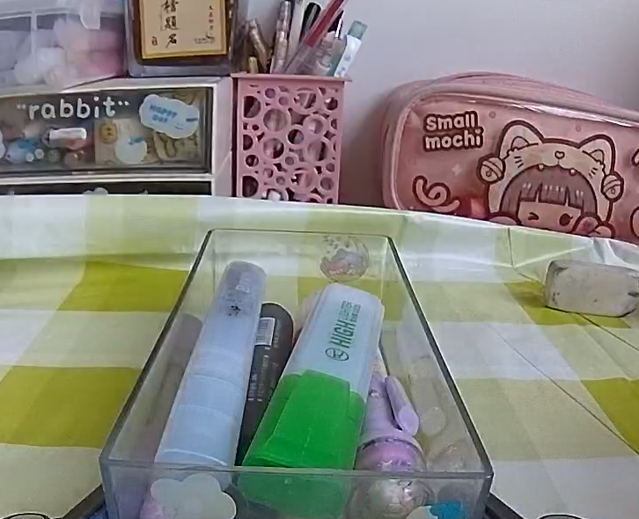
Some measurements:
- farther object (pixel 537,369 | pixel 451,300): pixel 451,300
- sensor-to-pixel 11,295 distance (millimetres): 297
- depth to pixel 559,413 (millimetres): 220
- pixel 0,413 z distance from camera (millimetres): 197
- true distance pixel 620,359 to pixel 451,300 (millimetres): 89
